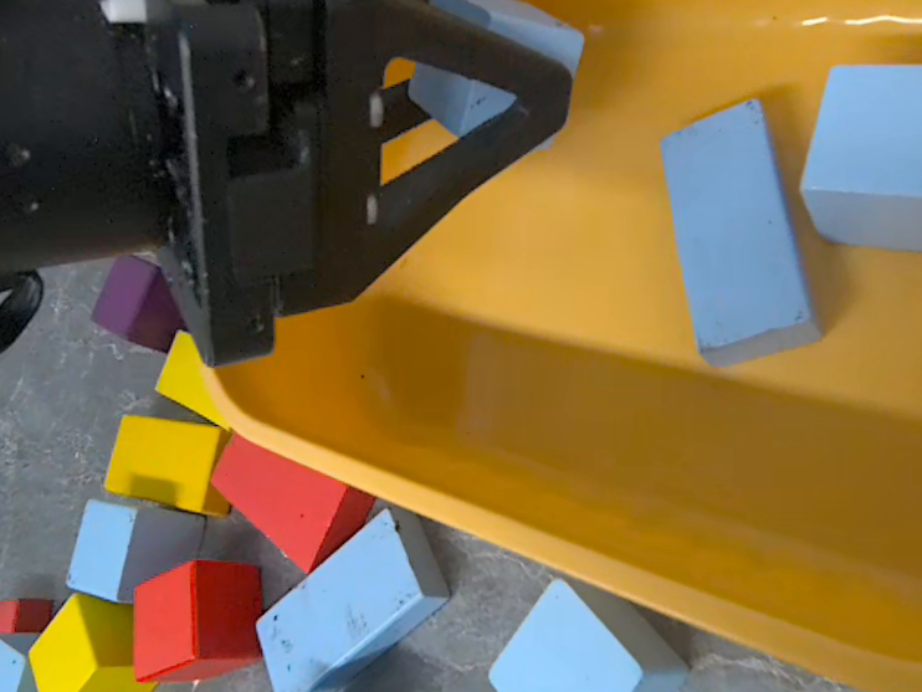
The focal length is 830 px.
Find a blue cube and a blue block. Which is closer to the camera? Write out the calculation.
Blue cube: pixel (373, 589), depth: about 24.4 cm
Blue block: pixel (737, 242), depth: about 21.0 cm
Comparison: 21.0 < 24.4
Closer to the camera: blue block
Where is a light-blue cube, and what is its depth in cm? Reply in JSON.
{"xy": [895, 134], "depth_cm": 18.3}
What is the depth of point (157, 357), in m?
0.355
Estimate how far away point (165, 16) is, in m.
0.135
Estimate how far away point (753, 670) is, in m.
0.199
